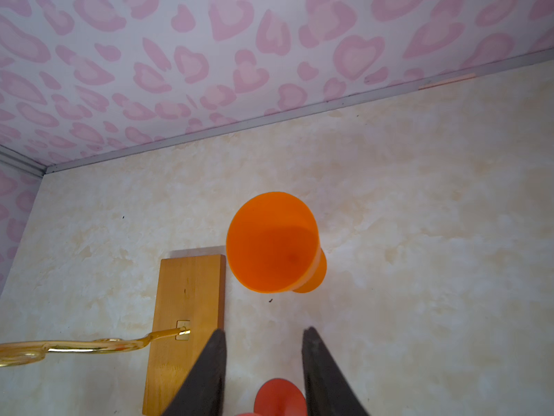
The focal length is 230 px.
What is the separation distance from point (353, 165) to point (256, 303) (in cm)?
25.2

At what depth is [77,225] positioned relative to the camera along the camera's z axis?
522 millimetres

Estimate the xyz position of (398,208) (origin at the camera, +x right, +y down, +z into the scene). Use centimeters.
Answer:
(16.9, 0.1, 34.1)

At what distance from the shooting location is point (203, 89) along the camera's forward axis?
0.426m

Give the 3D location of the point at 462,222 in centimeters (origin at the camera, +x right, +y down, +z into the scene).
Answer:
(23.5, 1.8, 31.5)

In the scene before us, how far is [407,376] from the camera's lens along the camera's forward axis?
0.280 m

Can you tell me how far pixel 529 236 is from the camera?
0.961 ft

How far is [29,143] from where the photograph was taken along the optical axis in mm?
564

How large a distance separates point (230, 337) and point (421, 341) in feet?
0.824

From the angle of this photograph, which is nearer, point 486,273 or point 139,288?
point 486,273

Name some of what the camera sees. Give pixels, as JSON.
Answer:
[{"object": "glass", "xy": [273, 241]}]

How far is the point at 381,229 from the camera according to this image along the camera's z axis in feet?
1.111

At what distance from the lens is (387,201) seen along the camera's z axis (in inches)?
13.70

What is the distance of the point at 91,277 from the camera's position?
0.459 meters

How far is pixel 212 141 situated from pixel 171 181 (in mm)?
118

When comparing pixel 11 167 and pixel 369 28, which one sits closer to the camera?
pixel 369 28

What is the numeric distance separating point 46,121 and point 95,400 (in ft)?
1.802

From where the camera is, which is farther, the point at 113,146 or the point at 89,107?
the point at 113,146
